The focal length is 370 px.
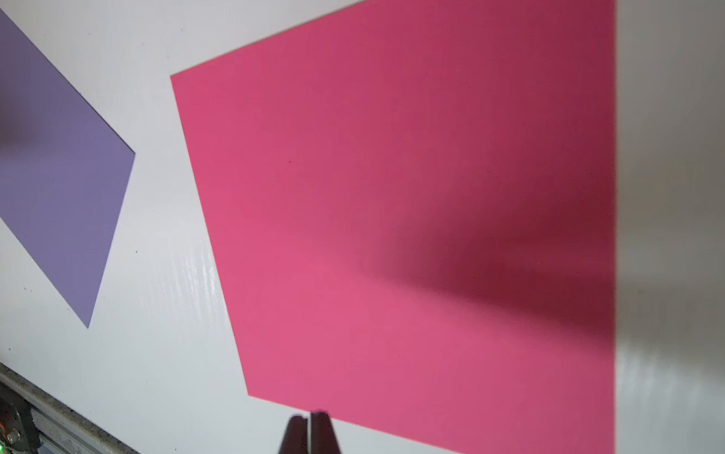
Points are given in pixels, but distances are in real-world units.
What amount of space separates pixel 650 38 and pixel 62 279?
30.4cm

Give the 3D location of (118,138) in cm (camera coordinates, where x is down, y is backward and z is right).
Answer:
(-4.0, -16.3, -11.8)

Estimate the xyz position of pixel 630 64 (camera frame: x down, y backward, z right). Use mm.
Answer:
(-35, -95, 60)

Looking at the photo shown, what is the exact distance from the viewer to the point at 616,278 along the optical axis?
0.359ft

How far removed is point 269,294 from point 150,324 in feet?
0.307

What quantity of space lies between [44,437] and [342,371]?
0.379 meters

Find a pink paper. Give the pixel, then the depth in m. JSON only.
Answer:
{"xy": [428, 222], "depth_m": 0.123}

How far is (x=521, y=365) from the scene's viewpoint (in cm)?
12.6

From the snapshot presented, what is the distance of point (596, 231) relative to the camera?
0.354ft

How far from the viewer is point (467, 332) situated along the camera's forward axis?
129 millimetres

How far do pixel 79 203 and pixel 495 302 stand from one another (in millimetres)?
216

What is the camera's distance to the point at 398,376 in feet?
0.471

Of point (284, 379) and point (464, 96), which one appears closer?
point (464, 96)

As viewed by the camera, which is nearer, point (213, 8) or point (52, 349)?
point (213, 8)

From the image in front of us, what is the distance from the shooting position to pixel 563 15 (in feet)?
0.317

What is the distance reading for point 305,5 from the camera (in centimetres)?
11.5

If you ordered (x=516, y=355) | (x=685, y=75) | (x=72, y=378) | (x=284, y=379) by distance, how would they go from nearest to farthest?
(x=685, y=75)
(x=516, y=355)
(x=284, y=379)
(x=72, y=378)

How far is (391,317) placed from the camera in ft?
0.450
